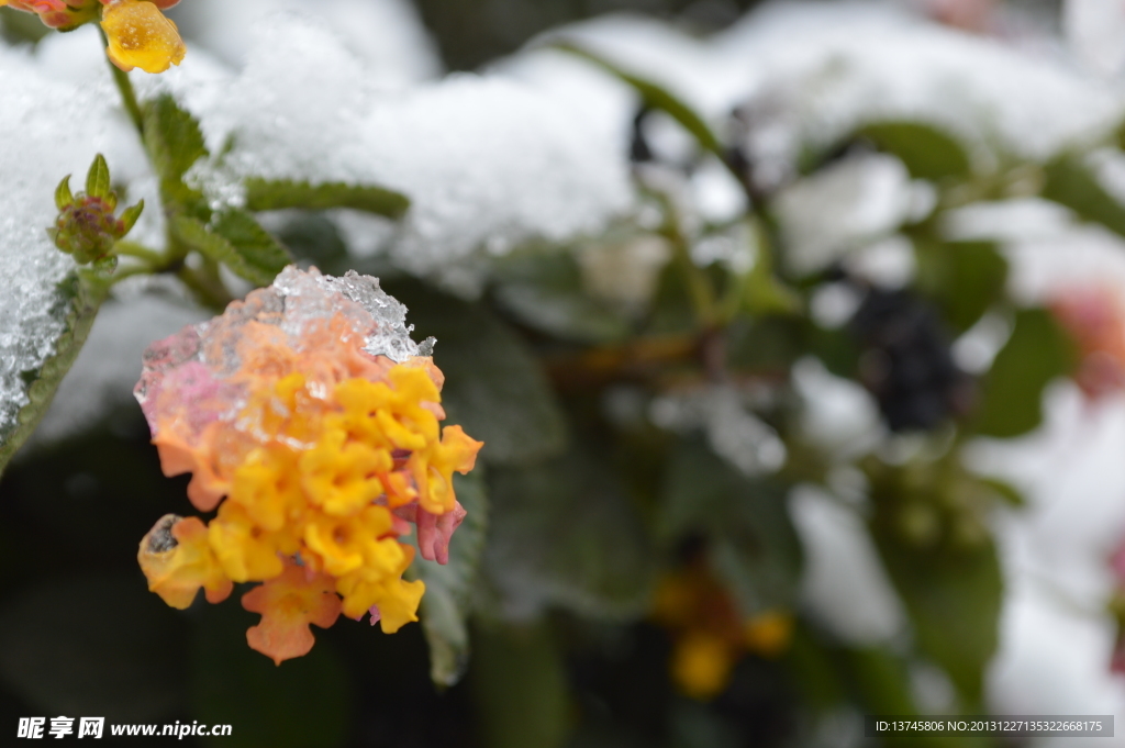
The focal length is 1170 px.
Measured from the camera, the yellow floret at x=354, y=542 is 9 cm away.
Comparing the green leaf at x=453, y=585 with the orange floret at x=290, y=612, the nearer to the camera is the orange floret.
